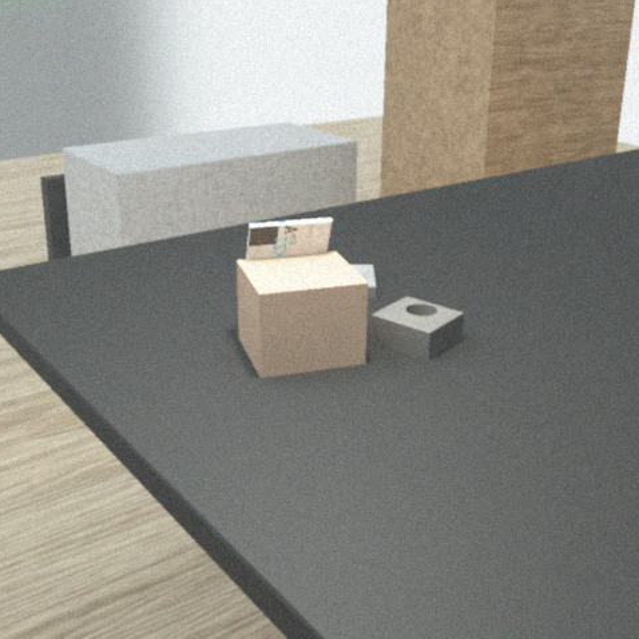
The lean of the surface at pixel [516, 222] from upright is 90°.
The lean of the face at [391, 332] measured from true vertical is 0°.
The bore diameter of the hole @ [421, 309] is 3.5 centimetres.
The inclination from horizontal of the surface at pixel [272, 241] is 65°.
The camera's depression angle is 23°.
